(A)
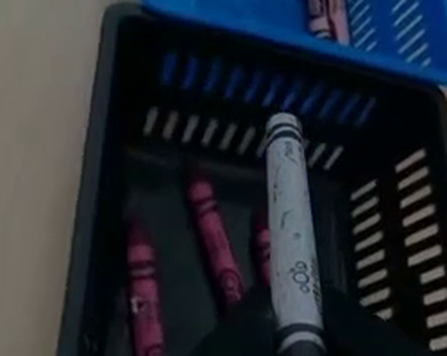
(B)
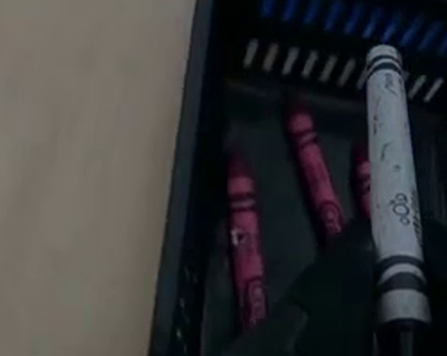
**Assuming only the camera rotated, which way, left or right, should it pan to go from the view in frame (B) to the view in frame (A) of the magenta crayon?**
Right.

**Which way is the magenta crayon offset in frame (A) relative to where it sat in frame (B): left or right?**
Left.

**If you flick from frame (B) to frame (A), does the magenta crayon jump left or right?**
Left.

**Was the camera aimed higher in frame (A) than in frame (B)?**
Yes.

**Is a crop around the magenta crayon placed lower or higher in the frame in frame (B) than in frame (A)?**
Higher.

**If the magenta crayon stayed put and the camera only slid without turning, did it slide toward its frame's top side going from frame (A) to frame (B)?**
No.

